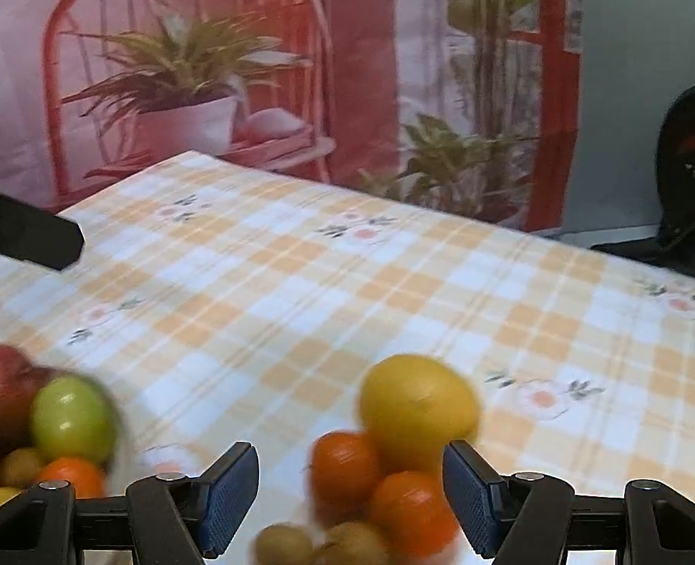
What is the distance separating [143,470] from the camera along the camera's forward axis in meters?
0.255

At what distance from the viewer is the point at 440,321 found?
35.0 cm

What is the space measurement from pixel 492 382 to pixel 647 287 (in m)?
0.178

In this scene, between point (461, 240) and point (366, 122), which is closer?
point (461, 240)

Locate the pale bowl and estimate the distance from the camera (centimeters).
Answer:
(124, 449), 24.6 centimeters

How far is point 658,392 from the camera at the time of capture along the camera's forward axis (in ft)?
0.904

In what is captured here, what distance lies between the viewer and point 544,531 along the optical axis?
0.073 meters

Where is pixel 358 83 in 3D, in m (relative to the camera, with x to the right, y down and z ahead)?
(0.017, -0.307, 0.784)

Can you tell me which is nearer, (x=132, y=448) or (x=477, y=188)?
(x=132, y=448)

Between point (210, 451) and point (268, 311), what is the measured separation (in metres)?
0.126

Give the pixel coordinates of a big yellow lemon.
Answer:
[419,410]

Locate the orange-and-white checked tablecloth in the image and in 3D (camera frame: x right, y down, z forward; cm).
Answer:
[625,399], at (16.1, 6.5, 27.4)

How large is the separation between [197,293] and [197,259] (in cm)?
5.3

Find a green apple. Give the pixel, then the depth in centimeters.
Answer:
(71, 419), 23.0 centimeters

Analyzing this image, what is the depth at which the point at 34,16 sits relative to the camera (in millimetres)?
550

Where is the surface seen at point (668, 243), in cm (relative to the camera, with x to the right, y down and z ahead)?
(86.9, -12.3, 126.3)

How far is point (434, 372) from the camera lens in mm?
232

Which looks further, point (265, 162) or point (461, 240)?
point (265, 162)

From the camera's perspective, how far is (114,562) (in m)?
0.204

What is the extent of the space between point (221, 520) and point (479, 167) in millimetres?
902

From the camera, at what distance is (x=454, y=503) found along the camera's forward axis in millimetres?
116
